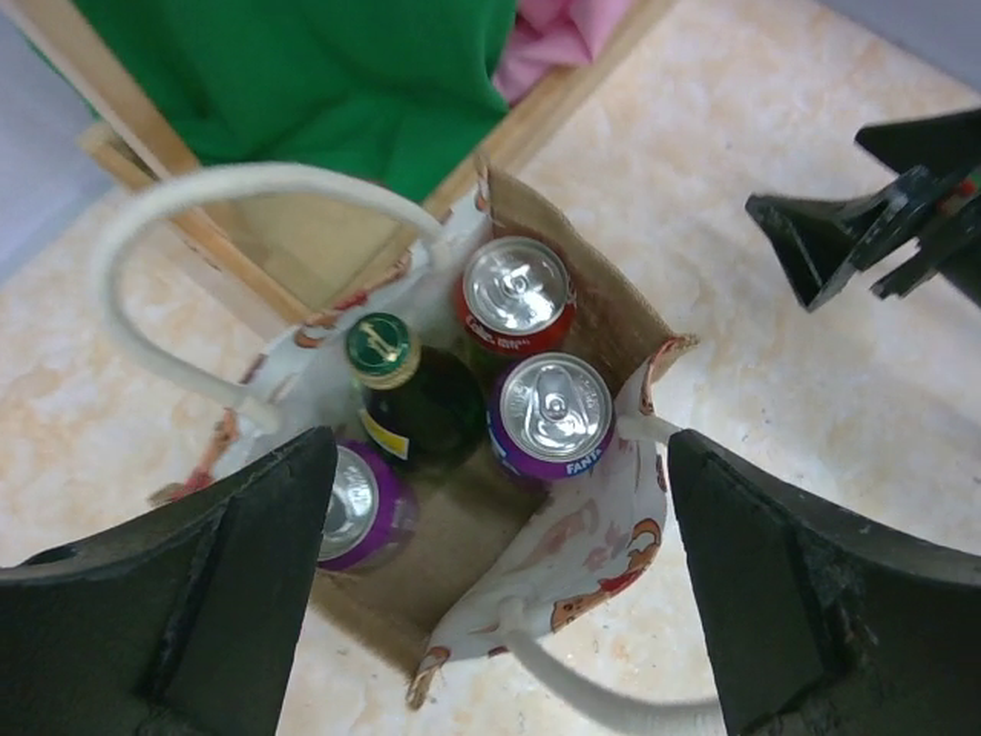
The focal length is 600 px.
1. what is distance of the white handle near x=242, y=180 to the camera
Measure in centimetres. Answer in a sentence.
The estimated depth of the white handle near x=242, y=180 from the camera is 18 centimetres.
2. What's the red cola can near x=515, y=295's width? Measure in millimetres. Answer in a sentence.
A gripper closing on the red cola can near x=515, y=295 needs an opening of about 60 millimetres.
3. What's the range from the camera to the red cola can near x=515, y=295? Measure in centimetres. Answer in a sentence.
From the lens, the red cola can near x=515, y=295 is about 30 centimetres away.
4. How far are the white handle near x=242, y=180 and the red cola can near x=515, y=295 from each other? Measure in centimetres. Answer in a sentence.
As the crow flies, the white handle near x=242, y=180 to the red cola can near x=515, y=295 is 15 centimetres.
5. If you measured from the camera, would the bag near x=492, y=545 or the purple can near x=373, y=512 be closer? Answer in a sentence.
Between the bag near x=492, y=545 and the purple can near x=373, y=512, the lens is nearest to the purple can.
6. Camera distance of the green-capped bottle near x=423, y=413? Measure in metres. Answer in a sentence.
The camera sees the green-capped bottle near x=423, y=413 at a depth of 0.28 metres.
